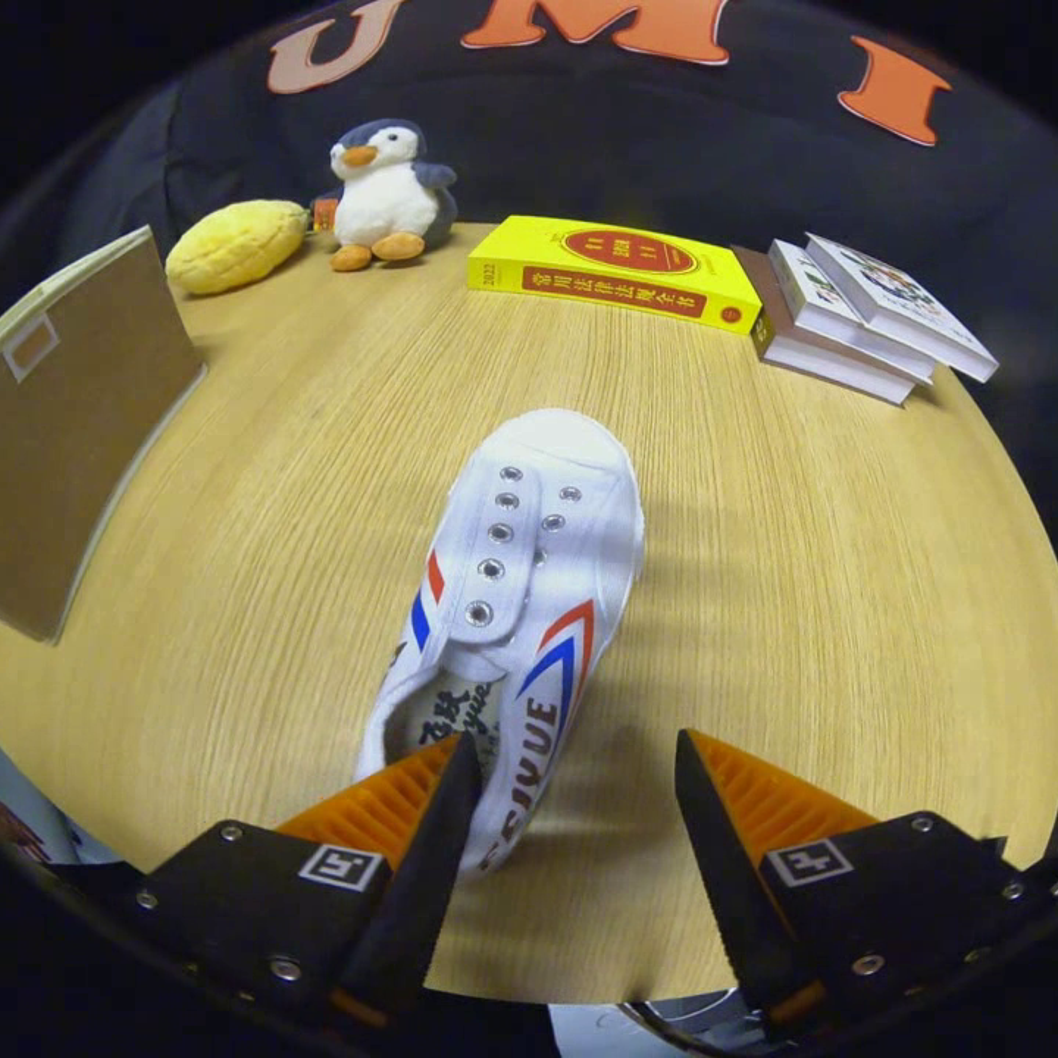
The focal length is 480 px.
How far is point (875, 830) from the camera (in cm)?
6.7
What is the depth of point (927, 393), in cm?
39.4
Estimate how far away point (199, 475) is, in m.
0.233
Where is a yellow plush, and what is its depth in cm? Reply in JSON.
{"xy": [235, 246], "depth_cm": 30.2}
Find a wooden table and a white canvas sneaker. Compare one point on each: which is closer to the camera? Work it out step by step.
Wooden table: at (867, 588), depth ≈ 24.5 cm
White canvas sneaker: at (515, 588), depth ≈ 16.9 cm
Compare the depths: 16.9 < 24.5
Closer to the camera: white canvas sneaker
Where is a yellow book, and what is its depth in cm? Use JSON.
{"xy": [617, 272], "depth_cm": 34.4}
